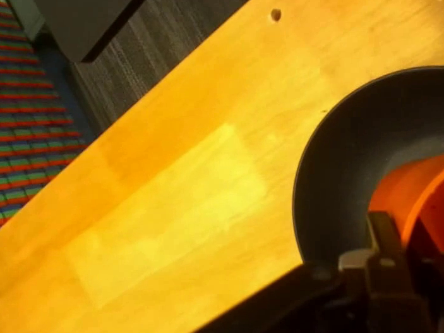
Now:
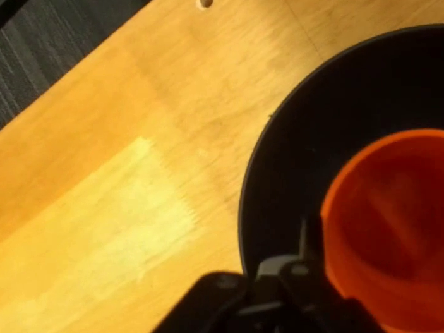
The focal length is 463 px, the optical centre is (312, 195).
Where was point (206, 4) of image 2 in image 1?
[276, 18]
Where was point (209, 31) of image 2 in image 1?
[277, 41]
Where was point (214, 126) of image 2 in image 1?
[280, 117]
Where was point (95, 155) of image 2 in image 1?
[193, 135]
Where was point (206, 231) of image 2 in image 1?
[274, 198]
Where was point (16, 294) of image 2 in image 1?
[141, 234]
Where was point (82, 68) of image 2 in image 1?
[183, 67]
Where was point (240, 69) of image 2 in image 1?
[301, 73]
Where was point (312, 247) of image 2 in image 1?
on the gripper
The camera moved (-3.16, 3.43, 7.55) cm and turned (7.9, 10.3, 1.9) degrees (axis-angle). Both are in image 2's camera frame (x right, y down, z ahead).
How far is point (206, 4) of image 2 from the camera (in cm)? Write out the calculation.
Match in image 1: (276, 18)
Lens distortion: small
Corrected for the turn = (276, 18) rotated by (-7.9, -10.3, -1.9) degrees = (189, 86)
Disparity in y = 86 − 4 = 82 px
Pixels from centre = 86 − 195 = -109 px
Depth = (focal length × move down − pixels from centre × move ahead) / disparity = (463 × 3.43 − (-109) × 7.55) / 82 = (1588.09 − (-822.95)) / 82 = 2411.04 / 82 = 29.4 cm
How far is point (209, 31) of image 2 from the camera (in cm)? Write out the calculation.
Match in image 1: (277, 41)
Lens distortion: small
Corrected for the turn = (277, 41) rotated by (-7.9, -10.3, -1.9) degrees = (190, 108)
Disparity in y = 108 − 31 = 77 px
Pixels from centre = 108 − 195 = -87 px
Depth = (focal length × move down − pixels from centre × move ahead) / disparity = (463 × 3.43 − (-87) × 7.55) / 77 = (1588.09 − (-656.85)) / 77 = 2244.94 / 77 = 29.2 cm
